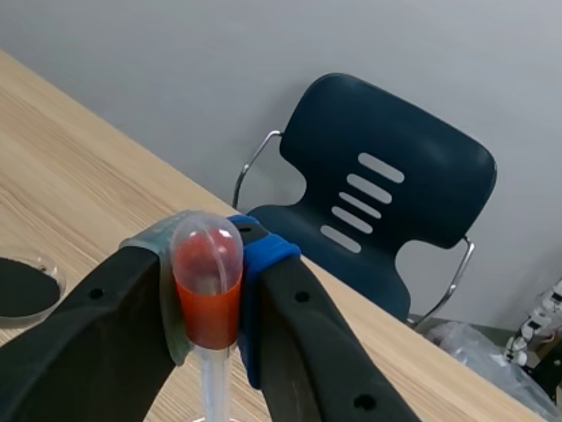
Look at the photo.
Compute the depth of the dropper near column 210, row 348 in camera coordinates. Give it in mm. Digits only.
107

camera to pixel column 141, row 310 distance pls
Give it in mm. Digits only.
95

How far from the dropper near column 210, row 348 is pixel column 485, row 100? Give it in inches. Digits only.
53.3

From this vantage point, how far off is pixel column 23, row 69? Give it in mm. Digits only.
759

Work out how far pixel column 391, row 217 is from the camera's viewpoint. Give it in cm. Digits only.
117.7

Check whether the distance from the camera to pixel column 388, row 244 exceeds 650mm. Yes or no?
yes

